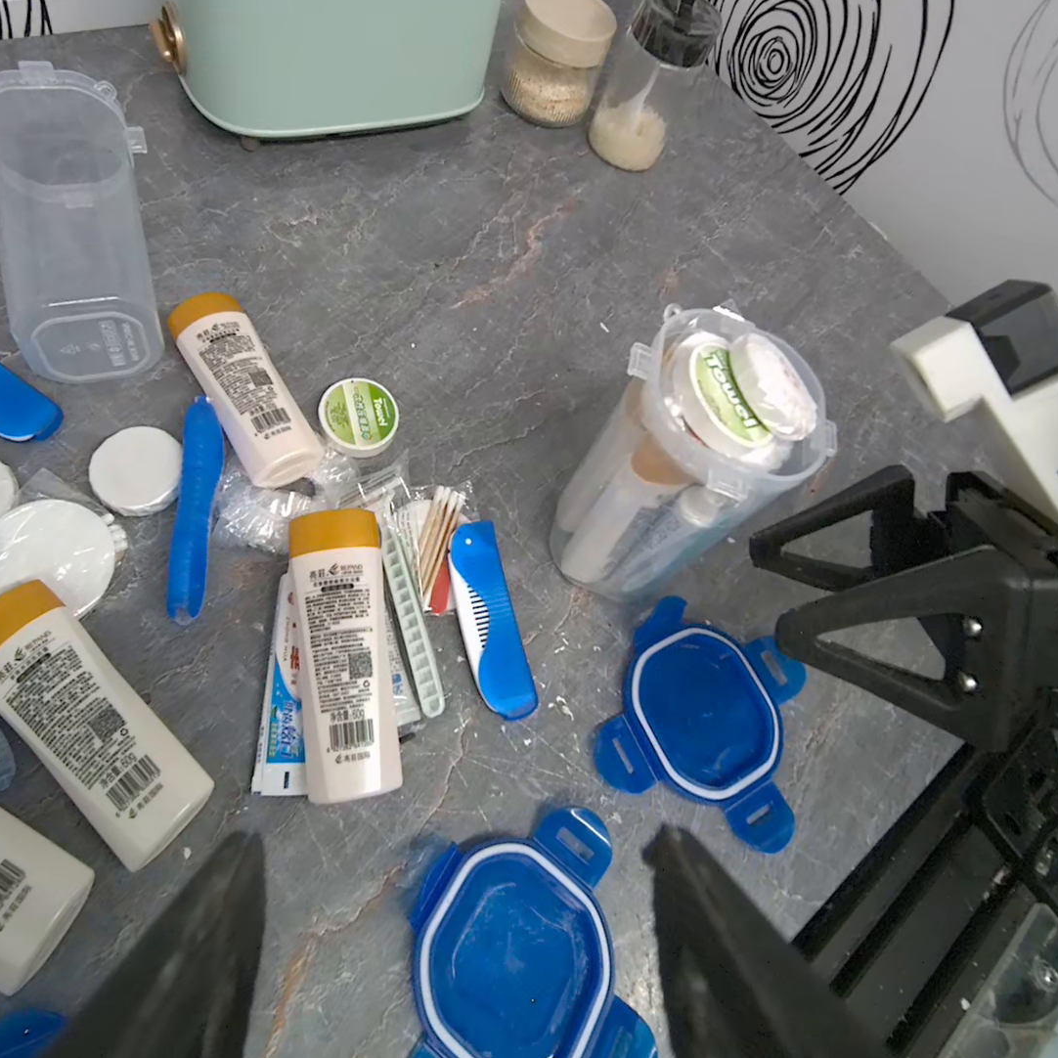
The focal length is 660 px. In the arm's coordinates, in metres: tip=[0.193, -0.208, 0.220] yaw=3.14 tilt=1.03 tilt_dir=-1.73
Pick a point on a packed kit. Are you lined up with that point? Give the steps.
Packed kit: pixel (728, 392)
Spot straight below the gripper: (325, 884)
Gap right in the picture ~ 0.131 m
Gap up in the picture ~ 0.154 m
Picture right, in the arm's axes = (cos(yaw), sin(yaw)) = (cos(3.14), sin(3.14)) = (-1.000, 0.002)
Picture up, in the arm's axes = (-sin(yaw), cos(yaw)) = (-0.002, -1.000)
Move = gap right * picture right + gap up * picture up = 0.131 * (-1.000, 0.002) + 0.154 * (-0.002, -1.000) = (-0.131, -0.154) m
Goal = tip + move = (0.193, -0.208) + (-0.131, -0.154) = (0.062, -0.362) m
Length of the move = sqrt((-0.131)**2 + (-0.154)**2) = 0.202 m
Lined up (within 0.02 m)? 0.202 >= 0.02, so no
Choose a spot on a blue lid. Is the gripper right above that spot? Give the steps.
Blue lid: pixel (523, 947)
Spot straight below the gripper: (325, 884)
Gap right in the picture ~ 0.085 m
Gap up in the picture ~ -0.022 m
Picture right, in the arm's axes = (cos(yaw), sin(yaw)) = (cos(3.14), sin(3.14)) = (-1.000, 0.002)
Picture up, in the arm's axes = (-sin(yaw), cos(yaw)) = (-0.002, -1.000)
Move = gap right * picture right + gap up * picture up = 0.085 * (-1.000, 0.002) + (-0.022) * (-0.002, -1.000) = (-0.085, 0.022) m
Goal = tip + move = (0.193, -0.208) + (-0.085, 0.022) = (0.108, -0.186) m
Length of the move = sqrt((-0.085)**2 + 0.022**2) = 0.088 m
Lined up (within 0.02 m)? 0.088 >= 0.02, so no
